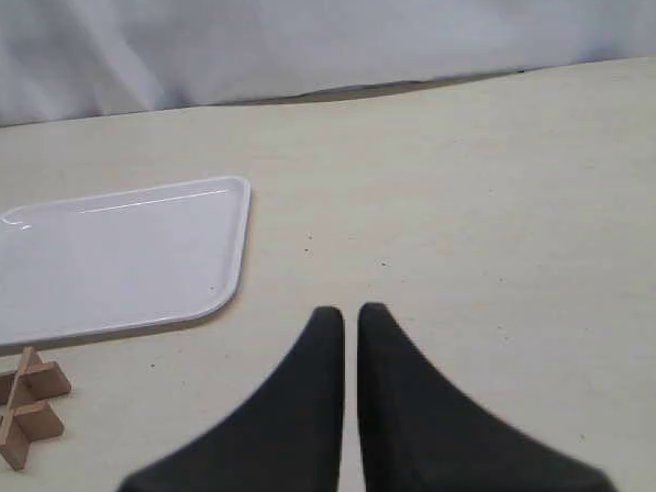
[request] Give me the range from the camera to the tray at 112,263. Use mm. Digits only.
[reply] 466
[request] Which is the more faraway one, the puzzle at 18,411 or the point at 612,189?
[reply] point at 612,189
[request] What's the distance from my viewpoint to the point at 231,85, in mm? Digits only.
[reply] 692
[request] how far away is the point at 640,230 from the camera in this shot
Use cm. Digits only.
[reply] 40.3
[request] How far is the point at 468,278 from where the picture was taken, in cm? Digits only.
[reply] 39.0
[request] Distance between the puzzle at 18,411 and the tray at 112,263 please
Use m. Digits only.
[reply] 0.159
